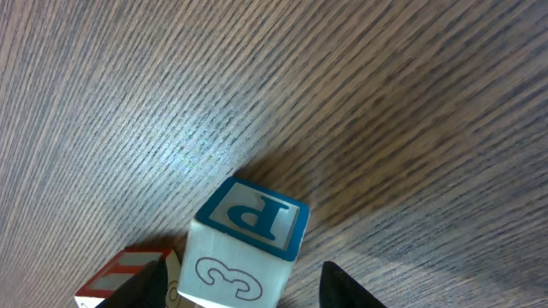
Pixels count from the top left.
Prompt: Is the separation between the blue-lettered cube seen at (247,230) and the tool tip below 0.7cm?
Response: no

